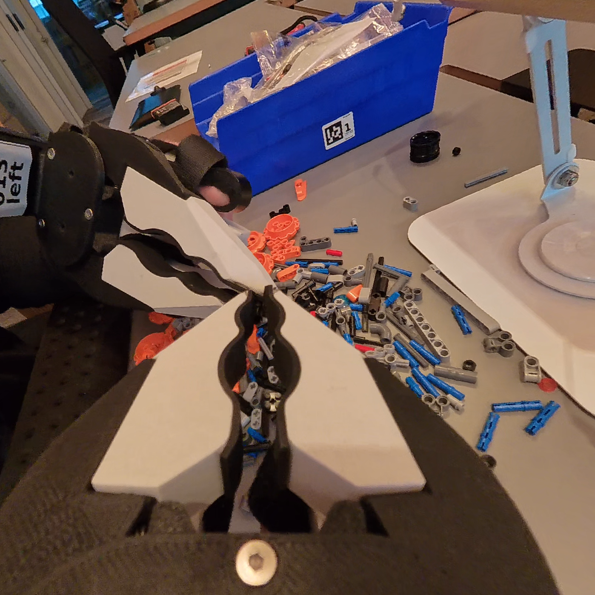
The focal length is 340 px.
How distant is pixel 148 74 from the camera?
112.6 cm

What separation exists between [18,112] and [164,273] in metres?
4.957

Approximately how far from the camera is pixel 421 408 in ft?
0.267

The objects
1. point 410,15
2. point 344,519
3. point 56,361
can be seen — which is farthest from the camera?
point 410,15

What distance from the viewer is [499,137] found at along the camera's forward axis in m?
0.406

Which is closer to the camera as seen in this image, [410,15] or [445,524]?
[445,524]

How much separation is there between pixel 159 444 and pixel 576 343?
253 mm

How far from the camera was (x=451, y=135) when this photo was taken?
0.435 metres

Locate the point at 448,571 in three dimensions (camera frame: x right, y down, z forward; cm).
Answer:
(2.1, 3.9, 4.8)

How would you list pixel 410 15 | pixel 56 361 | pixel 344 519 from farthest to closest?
pixel 410 15
pixel 56 361
pixel 344 519

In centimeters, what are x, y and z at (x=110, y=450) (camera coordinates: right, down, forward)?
(-3.8, 3.1, 6.3)

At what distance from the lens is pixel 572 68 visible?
0.463 metres

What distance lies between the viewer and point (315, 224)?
38.3 centimetres

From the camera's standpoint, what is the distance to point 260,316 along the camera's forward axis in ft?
0.486

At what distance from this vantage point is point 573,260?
0.850ft

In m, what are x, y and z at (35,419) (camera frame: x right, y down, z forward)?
(-0.221, 0.102, 0.257)

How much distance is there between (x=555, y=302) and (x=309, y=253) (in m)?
0.197

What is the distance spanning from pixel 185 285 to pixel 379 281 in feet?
0.588

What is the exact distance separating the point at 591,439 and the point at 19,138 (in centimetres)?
34.1

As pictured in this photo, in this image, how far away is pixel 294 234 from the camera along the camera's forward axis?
37.0 cm

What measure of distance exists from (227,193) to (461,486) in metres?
0.164
